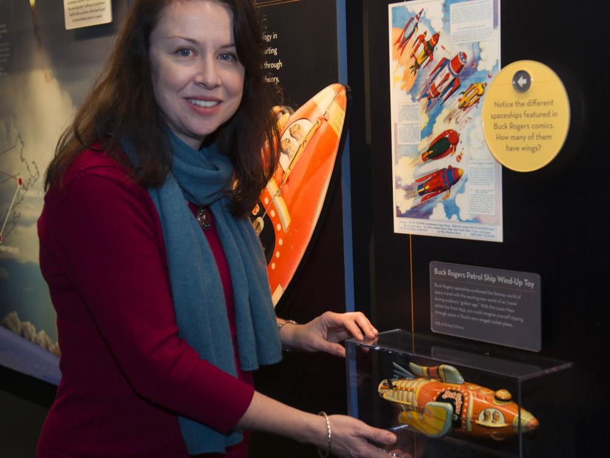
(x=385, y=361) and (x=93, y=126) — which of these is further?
(x=385, y=361)

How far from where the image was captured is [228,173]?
64.1 inches

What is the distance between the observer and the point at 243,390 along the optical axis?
4.56ft

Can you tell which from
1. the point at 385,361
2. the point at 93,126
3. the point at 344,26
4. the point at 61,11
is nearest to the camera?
the point at 93,126

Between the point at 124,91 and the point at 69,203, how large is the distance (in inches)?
10.6

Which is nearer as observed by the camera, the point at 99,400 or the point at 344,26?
the point at 99,400

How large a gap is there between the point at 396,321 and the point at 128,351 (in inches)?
35.6

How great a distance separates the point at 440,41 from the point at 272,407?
0.97m

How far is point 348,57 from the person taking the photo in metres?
2.08

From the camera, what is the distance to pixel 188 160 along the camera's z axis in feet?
4.97

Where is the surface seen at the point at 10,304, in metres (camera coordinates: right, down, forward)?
(-1.36, 0.35, 3.40)

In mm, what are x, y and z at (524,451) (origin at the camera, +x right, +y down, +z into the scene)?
(445, 450, 1487)

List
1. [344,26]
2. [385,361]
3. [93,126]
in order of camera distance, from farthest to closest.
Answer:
[344,26] > [385,361] > [93,126]

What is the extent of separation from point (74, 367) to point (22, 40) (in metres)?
2.05

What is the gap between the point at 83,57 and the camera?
2859 millimetres

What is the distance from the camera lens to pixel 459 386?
1576 millimetres

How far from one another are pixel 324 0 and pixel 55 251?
110 cm

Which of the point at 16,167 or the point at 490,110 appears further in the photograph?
the point at 16,167

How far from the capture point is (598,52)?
5.03ft

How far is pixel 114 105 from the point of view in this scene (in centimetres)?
144

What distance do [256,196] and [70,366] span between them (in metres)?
0.55

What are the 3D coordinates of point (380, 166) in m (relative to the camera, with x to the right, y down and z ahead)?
(0.21, -0.17, 2.01)

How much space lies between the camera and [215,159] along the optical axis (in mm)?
1658
